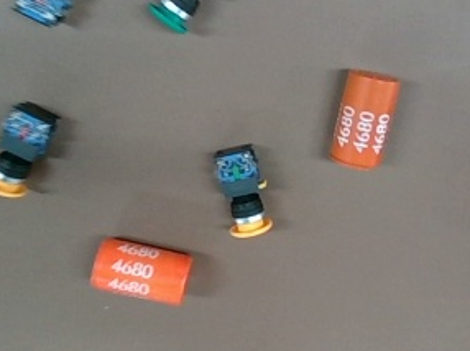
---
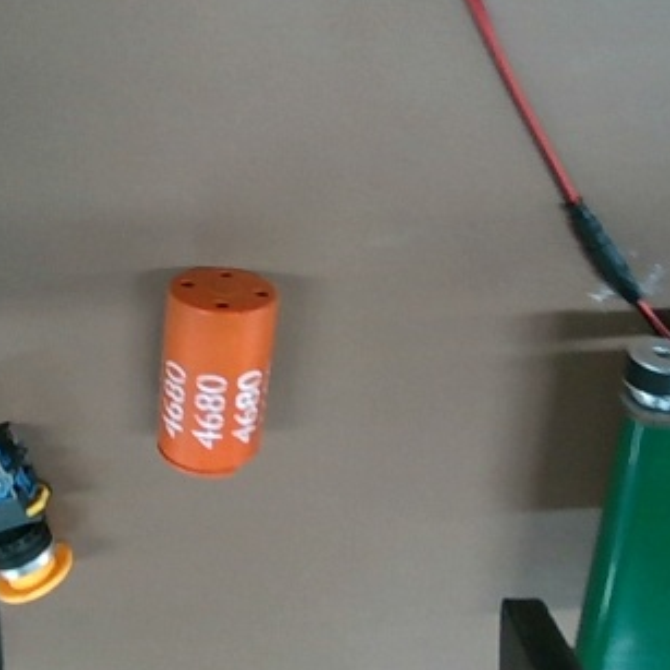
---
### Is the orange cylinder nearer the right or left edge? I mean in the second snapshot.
left

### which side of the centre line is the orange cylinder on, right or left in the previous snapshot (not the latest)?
right

